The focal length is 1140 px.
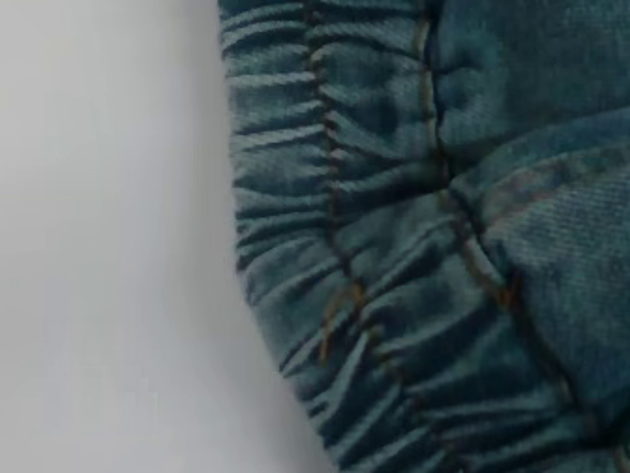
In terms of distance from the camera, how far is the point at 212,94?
253 millimetres

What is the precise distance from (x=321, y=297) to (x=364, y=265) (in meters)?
0.011

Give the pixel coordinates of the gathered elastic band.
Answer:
[366, 342]

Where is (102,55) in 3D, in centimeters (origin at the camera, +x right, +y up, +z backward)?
(-4.7, 4.0, -25.6)

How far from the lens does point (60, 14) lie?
0.850ft

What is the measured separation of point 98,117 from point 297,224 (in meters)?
0.050

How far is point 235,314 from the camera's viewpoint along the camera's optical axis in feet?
0.796

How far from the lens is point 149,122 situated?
0.253 meters

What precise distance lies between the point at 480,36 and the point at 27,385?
12.1 cm

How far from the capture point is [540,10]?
24.3 cm

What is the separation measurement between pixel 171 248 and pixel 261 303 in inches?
0.94

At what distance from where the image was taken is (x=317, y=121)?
0.247m

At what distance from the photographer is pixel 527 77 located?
0.241 metres

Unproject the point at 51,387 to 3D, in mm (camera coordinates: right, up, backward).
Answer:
(-54, -31, -242)

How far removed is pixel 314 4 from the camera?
251 mm
